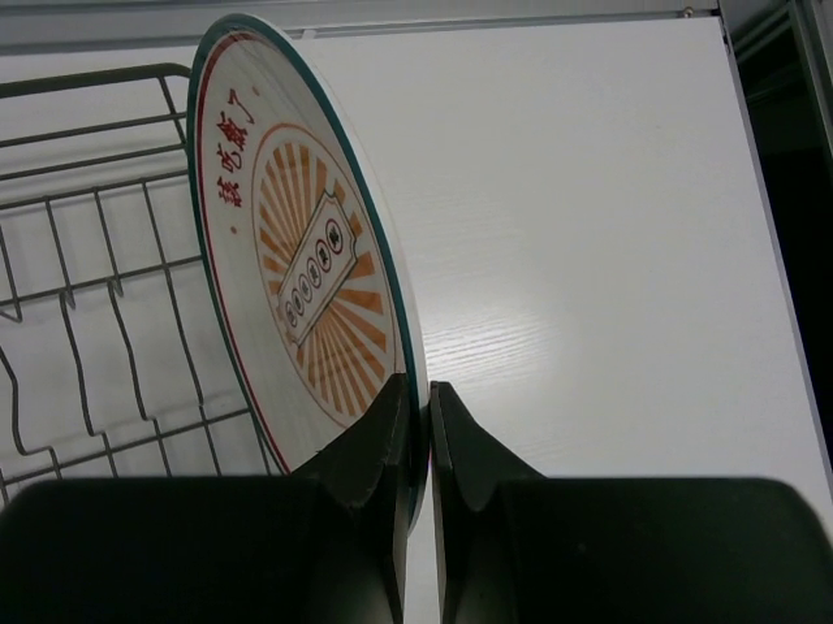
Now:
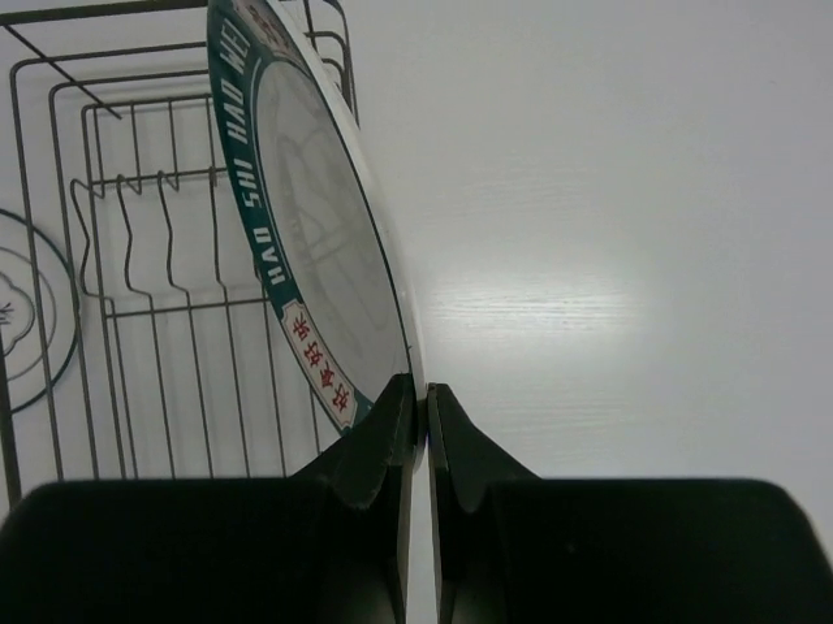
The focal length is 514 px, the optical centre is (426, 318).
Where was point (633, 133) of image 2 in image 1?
[544, 190]
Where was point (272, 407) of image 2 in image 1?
hidden
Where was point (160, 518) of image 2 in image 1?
on the gripper
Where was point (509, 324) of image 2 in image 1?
hidden
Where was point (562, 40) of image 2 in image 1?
[458, 103]
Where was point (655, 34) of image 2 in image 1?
[547, 91]
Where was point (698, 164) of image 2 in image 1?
[611, 214]
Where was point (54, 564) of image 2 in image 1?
on the gripper
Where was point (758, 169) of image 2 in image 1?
[665, 212]
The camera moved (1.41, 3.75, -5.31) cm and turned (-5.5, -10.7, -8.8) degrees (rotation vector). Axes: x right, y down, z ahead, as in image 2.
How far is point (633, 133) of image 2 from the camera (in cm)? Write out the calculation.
Match in image 1: (544, 190)
Lens distortion: small
Without the rotation = (544, 190) rotated by (5.5, 10.7, 8.8) degrees = (680, 155)
Disparity in x = 680 - 633 = 47 px
Pixels from centre = 680 - 426 = 254 px
Depth = (focal length * move right - pixels from centre * move ahead) / disparity = (514 * 1.41 - 254 * (-5.31)) / 47 = (724.74 - (-1348.74)) / 47 = 2073.48 / 47 = 44.1 cm
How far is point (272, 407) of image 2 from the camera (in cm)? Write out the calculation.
Match in image 1: hidden, so can't triangulate
Depth: about 43.8 cm
